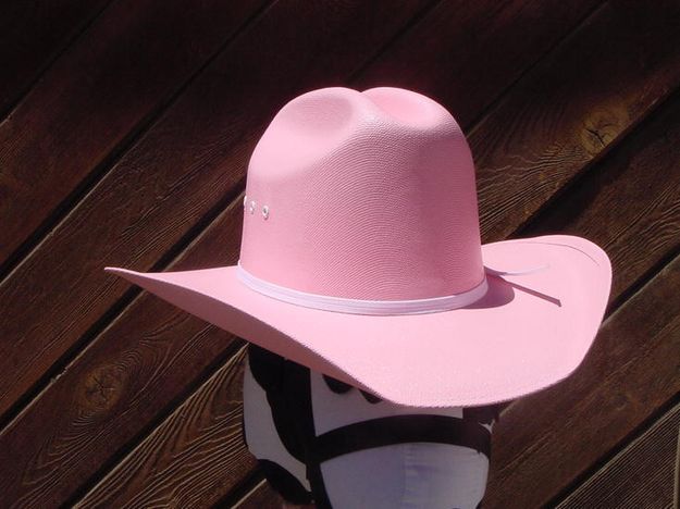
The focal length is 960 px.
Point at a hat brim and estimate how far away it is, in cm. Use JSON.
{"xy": [429, 344], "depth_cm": 66.0}
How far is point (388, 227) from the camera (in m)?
0.686
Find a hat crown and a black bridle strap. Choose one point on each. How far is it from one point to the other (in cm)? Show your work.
Hat crown: at (363, 198), depth ≈ 68.1 cm
Black bridle strap: at (403, 434), depth ≈ 66.9 cm
Gap across the image ≈ 16.8 cm
Depth gap = 68.1 - 66.9 = 1.2 cm
Distance = √(gap across the image² + depth gap²) = √(16.8² + 1.2²) = 16.8 cm
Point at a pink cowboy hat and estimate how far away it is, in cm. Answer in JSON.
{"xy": [394, 261], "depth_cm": 68.8}
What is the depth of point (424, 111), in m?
0.713
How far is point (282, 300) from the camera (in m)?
0.700
